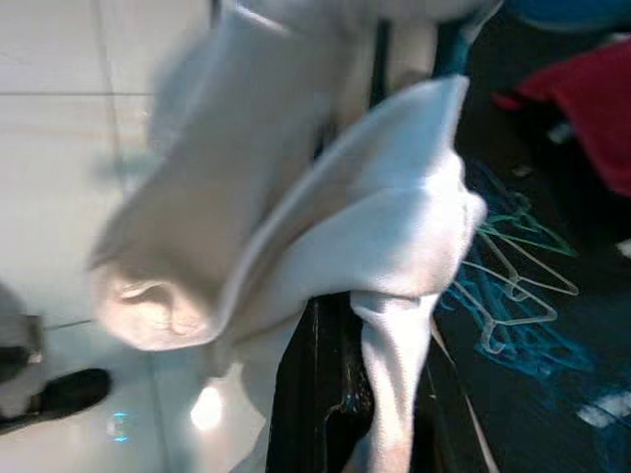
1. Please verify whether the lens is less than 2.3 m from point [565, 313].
yes
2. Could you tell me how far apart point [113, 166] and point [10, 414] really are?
0.526 m
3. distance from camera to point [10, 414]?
0.629 m
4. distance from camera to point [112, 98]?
0.986 m
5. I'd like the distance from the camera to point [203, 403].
0.802 m
